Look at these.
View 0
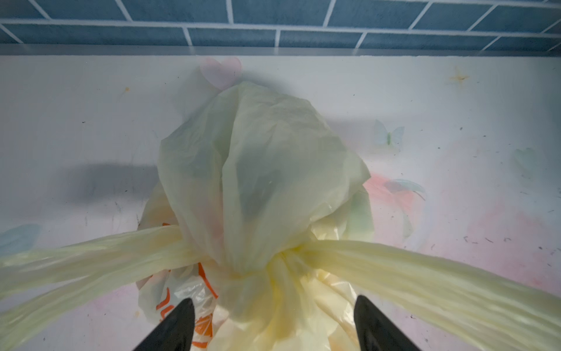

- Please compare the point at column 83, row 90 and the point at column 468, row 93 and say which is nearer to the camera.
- The point at column 83, row 90 is closer.
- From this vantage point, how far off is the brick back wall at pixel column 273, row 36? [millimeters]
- 260 mm from the camera.
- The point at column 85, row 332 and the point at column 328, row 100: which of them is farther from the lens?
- The point at column 328, row 100 sits farther back.
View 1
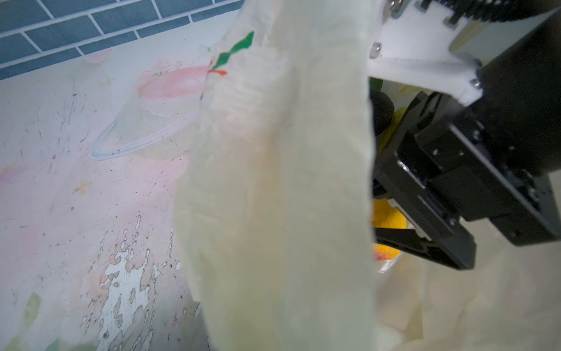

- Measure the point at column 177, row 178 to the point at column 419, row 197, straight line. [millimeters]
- approx 264 mm
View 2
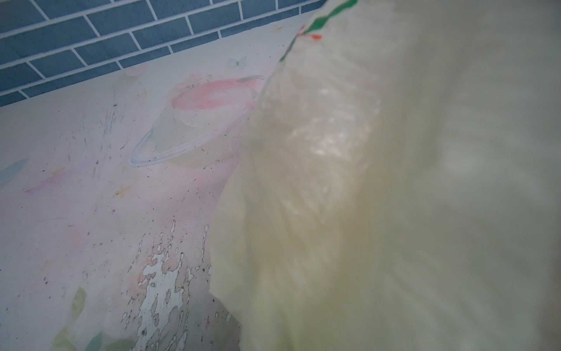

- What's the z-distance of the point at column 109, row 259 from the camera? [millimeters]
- The point at column 109, row 259 sits about 240 mm away.
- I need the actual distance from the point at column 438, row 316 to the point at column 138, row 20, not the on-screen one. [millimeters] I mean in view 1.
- About 685 mm apart.
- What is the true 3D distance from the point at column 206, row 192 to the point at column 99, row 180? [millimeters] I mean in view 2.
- That's roughly 177 mm.
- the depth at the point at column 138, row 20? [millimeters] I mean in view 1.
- Close to 430 mm.
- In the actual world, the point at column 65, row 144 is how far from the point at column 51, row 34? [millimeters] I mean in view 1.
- The distance is about 259 mm.
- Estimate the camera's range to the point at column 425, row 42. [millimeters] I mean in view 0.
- I'd say 295 mm.
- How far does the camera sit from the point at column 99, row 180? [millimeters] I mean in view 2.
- Somewhere near 300 mm.
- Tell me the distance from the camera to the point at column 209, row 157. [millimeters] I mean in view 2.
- The depth is 301 mm.
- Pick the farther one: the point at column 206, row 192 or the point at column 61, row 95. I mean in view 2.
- The point at column 61, row 95 is farther.
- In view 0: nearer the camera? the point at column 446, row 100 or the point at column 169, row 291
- The point at column 169, row 291.
